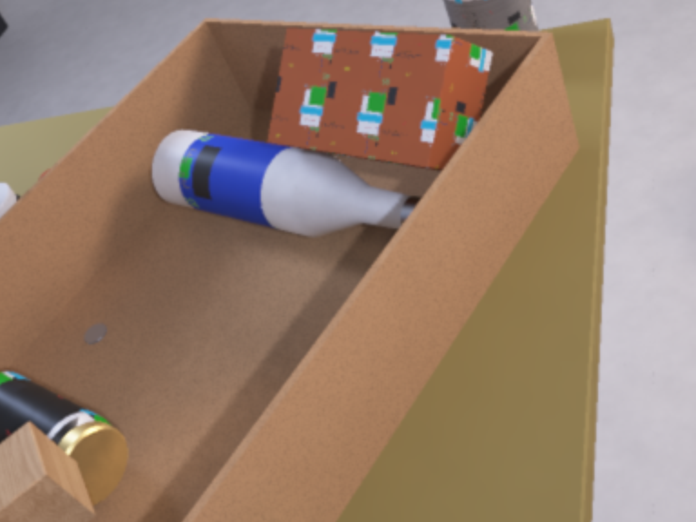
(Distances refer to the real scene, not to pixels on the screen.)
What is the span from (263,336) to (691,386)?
3.720 feet

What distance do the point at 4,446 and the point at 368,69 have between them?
39.0 cm

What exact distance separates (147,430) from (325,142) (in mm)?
275

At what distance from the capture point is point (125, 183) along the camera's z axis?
930 millimetres

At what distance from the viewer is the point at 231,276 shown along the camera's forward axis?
33.38 inches

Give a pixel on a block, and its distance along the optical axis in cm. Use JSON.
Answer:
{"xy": [28, 495], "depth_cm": 59.0}

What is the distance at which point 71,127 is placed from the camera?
3.831 feet

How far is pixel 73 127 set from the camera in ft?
3.83

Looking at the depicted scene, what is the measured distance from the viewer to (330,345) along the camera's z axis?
0.59 meters

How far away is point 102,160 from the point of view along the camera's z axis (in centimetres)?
90.0

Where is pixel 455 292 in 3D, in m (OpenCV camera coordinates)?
(0.080, 0.023, 0.701)

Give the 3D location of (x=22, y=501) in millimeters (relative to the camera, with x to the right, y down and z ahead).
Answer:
(-209, 154, 590)

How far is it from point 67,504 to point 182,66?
0.50m

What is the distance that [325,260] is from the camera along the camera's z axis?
820mm

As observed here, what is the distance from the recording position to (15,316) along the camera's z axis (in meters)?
0.86

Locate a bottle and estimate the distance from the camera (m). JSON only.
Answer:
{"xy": [270, 185], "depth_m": 0.809}

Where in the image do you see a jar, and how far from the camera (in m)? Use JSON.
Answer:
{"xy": [55, 419], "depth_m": 0.691}
